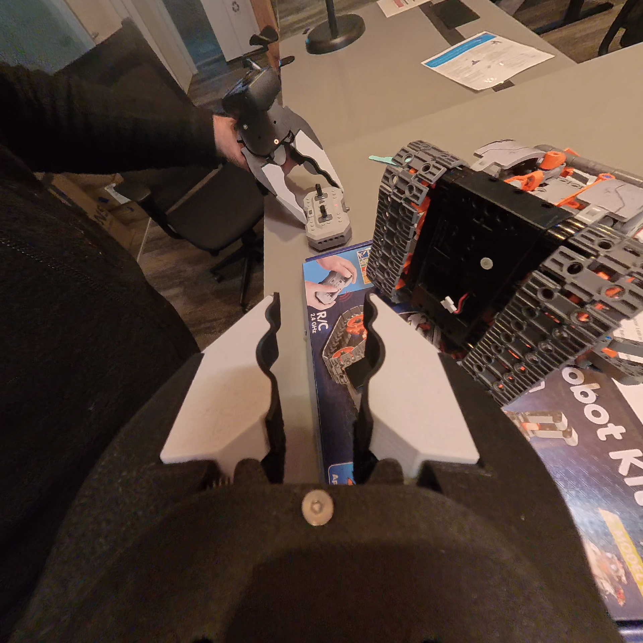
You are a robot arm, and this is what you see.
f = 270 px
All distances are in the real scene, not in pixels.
est. distance the spot at pixel column 317, row 435 to the spot at pixel column 172, row 193: 1.506 meters
est. distance the spot at pixel column 630, row 465 to the spot at pixel column 367, row 430: 0.219 meters
est. distance the spot at pixel column 201, row 426 to the spot at pixel column 439, row 183: 0.182 meters
the spot at pixel column 538, row 363 depth estimate: 0.146 meters
further back: the spot at pixel column 201, row 426 or the spot at pixel column 172, row 193: the spot at pixel column 172, row 193
distance camera to the spot at pixel column 439, row 183: 0.168 meters
